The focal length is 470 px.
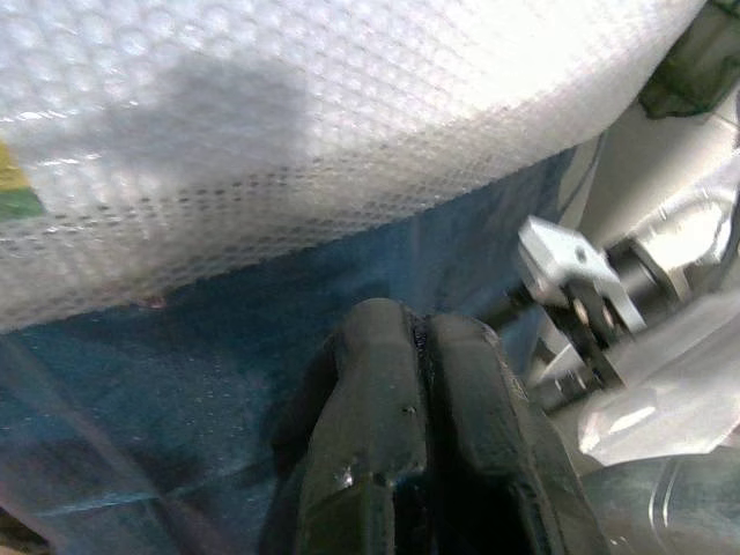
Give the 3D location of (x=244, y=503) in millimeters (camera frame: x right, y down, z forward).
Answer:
(-115, 200, 412)

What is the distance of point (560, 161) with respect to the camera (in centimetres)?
38.2

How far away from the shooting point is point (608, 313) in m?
0.225

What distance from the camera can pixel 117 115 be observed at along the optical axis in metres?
0.152

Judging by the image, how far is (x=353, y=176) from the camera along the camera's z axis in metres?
0.233

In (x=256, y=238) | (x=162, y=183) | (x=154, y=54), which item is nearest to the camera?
(x=154, y=54)

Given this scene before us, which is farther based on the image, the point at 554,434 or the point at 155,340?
the point at 155,340

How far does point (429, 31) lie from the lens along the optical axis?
0.192 meters

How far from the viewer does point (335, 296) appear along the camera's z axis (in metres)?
0.313

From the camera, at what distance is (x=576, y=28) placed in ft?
0.801

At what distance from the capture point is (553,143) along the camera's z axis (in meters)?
0.343

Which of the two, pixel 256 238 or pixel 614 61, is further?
pixel 614 61

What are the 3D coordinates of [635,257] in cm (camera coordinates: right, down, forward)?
(13.3, -1.0, 23.7)

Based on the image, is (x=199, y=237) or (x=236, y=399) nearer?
(x=199, y=237)

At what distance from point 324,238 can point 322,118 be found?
83 millimetres

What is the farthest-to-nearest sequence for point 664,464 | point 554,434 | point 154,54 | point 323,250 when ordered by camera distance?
point 664,464
point 323,250
point 154,54
point 554,434

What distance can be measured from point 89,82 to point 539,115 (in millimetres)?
243

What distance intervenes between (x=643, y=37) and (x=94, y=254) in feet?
1.119

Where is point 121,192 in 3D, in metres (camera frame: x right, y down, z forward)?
(-0.095, -0.032, 0.175)

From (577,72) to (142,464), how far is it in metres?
0.379

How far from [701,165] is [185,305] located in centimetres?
58.0

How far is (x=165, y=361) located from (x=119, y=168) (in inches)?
5.63

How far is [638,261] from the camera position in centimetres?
23.5
